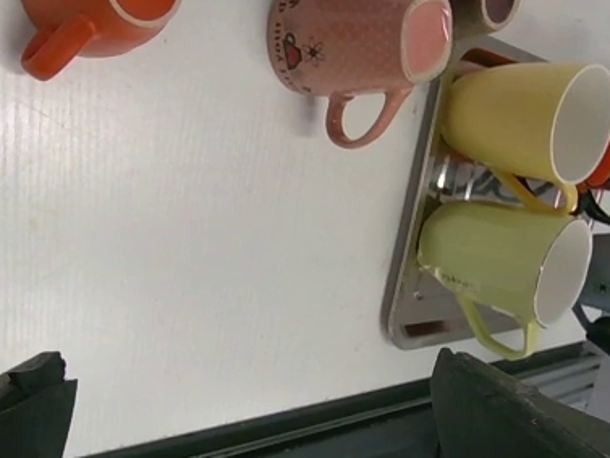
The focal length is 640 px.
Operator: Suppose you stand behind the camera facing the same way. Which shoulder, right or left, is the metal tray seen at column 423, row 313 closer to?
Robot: Right.
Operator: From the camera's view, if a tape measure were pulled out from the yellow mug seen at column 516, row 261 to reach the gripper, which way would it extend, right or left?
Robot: Left.
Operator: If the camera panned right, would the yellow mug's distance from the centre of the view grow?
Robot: No.
